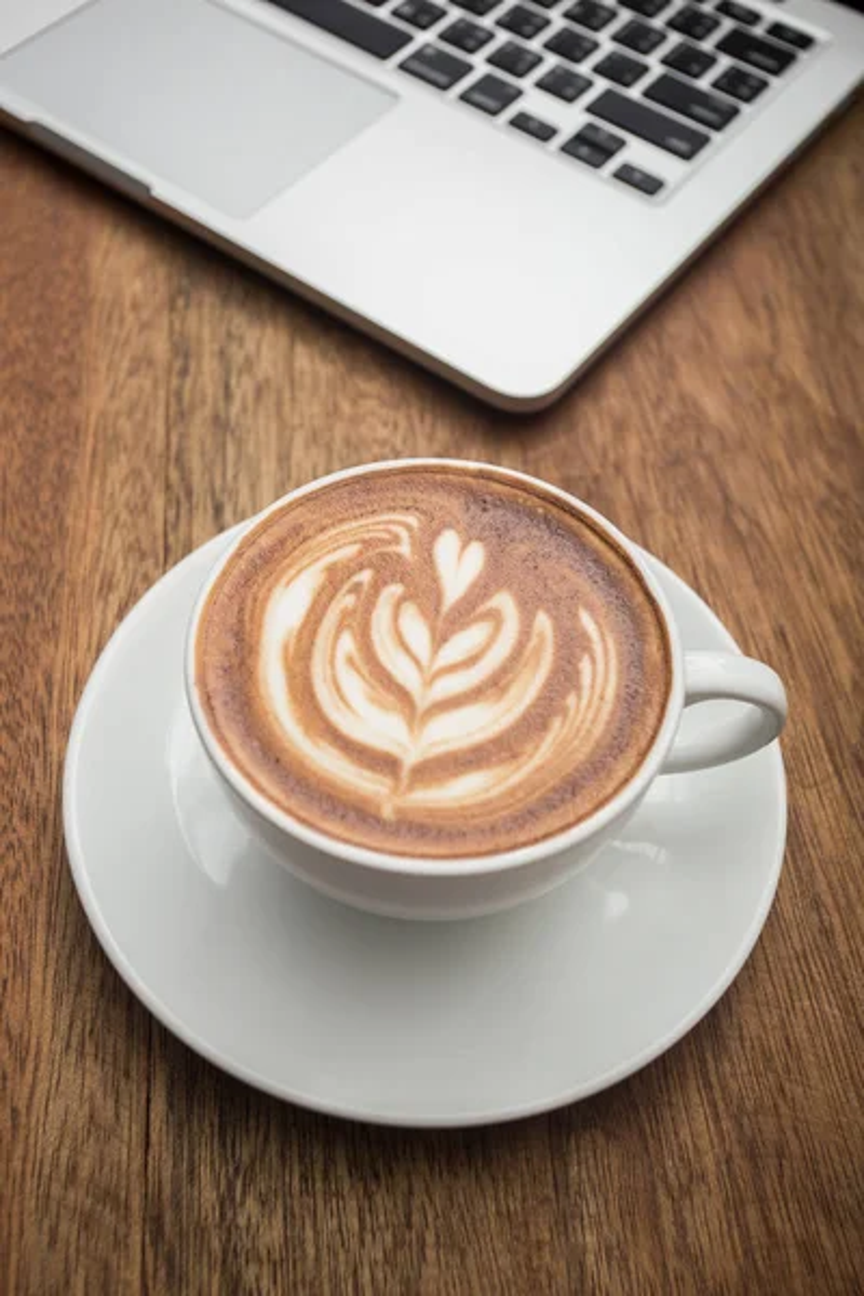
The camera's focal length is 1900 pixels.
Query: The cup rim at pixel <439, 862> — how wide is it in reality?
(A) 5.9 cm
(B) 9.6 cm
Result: (B)
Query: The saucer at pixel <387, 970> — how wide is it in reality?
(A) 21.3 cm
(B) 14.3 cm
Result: (B)
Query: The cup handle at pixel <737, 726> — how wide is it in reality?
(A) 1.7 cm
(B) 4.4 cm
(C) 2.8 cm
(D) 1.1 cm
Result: (C)
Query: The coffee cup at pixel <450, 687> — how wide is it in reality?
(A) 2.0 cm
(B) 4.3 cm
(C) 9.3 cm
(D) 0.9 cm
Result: (C)
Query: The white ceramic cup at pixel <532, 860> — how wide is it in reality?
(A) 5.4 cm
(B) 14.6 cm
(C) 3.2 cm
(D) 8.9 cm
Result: (D)
